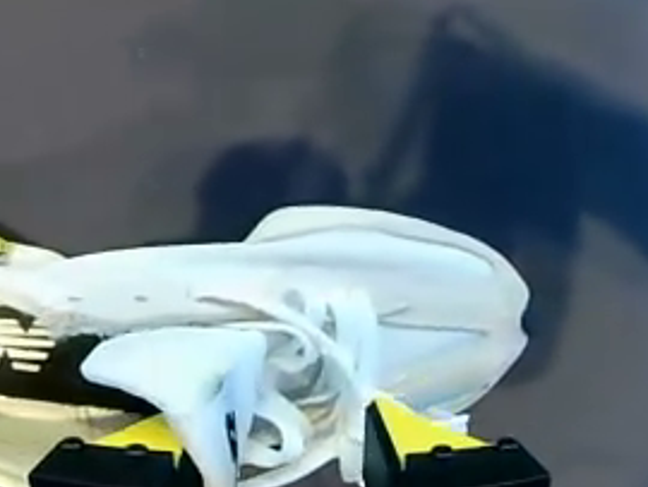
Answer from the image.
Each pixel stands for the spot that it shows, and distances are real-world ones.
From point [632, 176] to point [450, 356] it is 19 centimetres.
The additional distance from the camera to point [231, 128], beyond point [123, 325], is 9 centimetres.
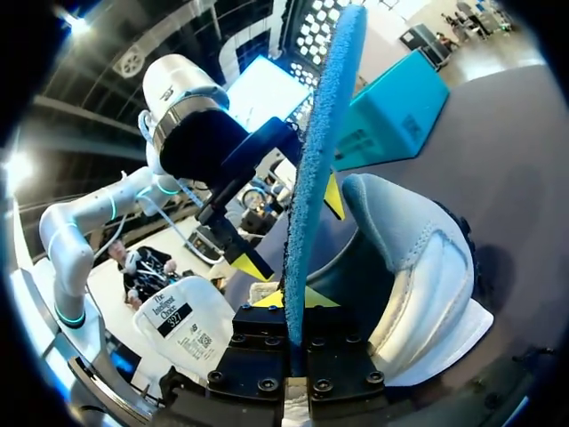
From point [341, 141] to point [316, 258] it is 28 centimetres.
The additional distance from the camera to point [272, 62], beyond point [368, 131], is 89 centimetres.
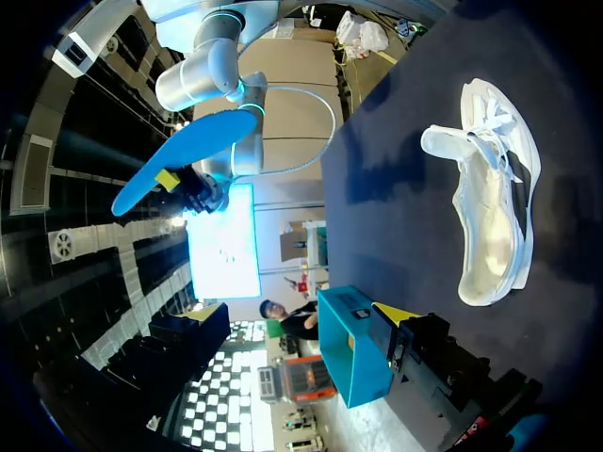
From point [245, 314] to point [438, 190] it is 263 centimetres.
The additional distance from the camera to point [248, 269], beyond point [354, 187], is 104 centimetres.
